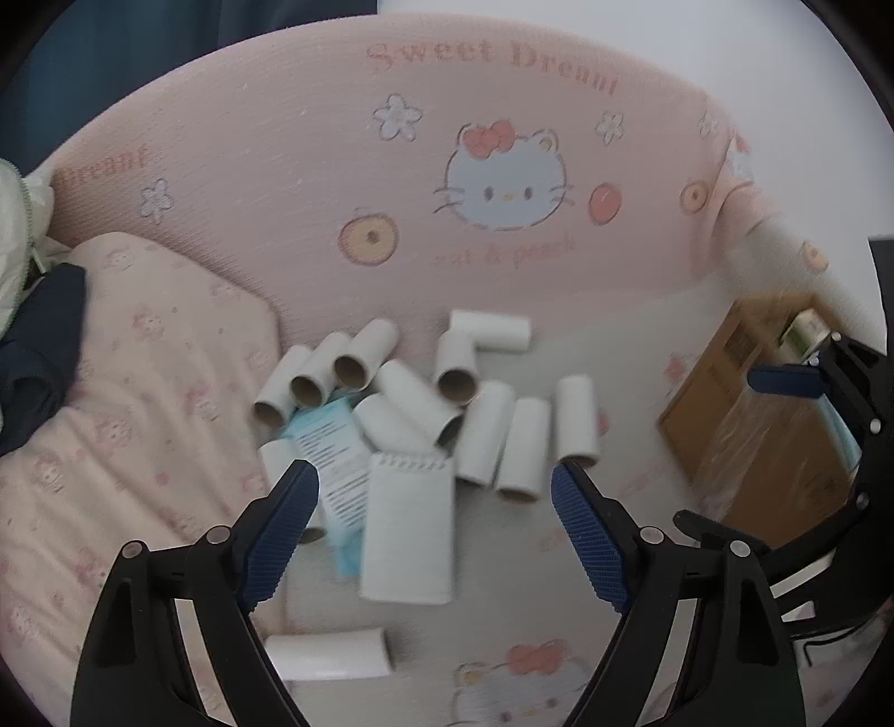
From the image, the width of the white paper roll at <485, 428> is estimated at 4.3 centimetres.
